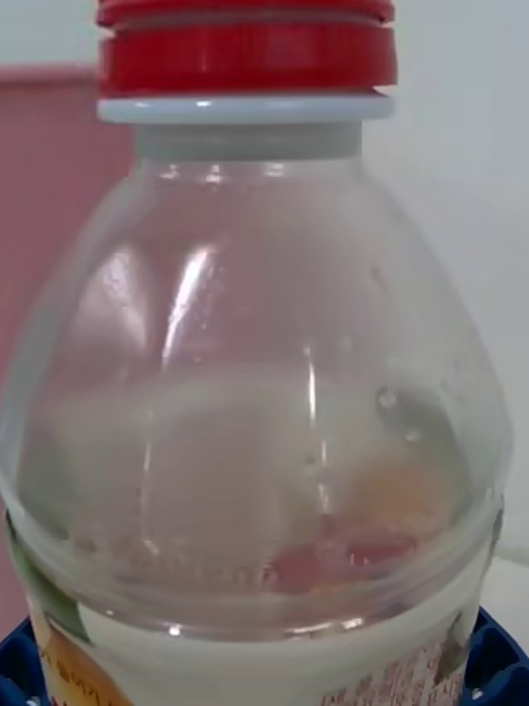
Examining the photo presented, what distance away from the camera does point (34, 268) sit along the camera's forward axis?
0.16 m

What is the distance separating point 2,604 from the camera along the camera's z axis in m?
0.22

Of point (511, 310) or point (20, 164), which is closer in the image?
point (20, 164)

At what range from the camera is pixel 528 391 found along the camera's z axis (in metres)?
0.28

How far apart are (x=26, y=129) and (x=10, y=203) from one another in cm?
1.8

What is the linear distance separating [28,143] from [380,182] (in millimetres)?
163

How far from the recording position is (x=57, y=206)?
15.5 centimetres

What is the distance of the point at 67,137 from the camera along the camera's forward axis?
149 millimetres

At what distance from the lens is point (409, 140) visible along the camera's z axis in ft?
0.86

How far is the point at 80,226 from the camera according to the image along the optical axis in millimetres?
159

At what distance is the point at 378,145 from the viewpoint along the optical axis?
26.7cm

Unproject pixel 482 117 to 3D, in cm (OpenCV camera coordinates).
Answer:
(8.3, -8.9, 24.7)

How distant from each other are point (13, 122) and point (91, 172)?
0.02 meters

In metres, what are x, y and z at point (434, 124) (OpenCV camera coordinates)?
(0.066, -0.089, 0.255)

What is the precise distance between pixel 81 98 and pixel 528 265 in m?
0.19

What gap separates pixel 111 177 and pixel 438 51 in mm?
153

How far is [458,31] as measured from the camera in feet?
0.79

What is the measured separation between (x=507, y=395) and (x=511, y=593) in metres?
0.09

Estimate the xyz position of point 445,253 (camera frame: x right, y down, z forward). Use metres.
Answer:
(0.076, -0.041, 0.272)
